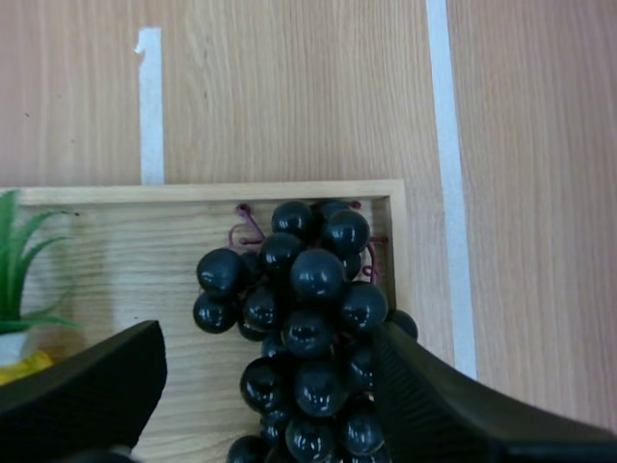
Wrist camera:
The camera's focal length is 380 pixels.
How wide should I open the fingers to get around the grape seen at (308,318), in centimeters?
2
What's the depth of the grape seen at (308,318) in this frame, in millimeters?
142
